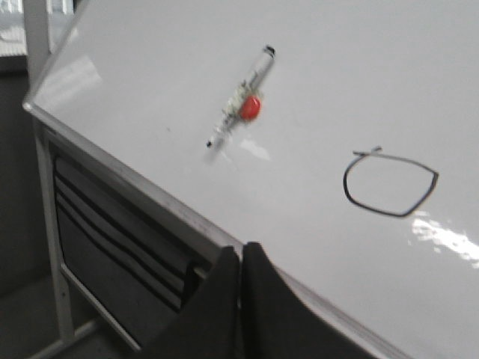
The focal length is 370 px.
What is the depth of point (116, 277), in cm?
67.4
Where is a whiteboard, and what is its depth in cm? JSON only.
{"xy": [367, 75], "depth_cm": 37.1}
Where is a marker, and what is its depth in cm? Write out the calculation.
Location: (243, 105)
Edge pixels: (218, 142), (272, 63)
Size in pixels = √((272 - 218)² + (142 - 63)²) = 96 px
True size ≈ 11.2 cm
Depth = focal length · true size / size in pixels = 370 · 11.2 / 96 = 43.2 cm
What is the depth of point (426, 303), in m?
0.31
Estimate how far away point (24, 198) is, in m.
1.08
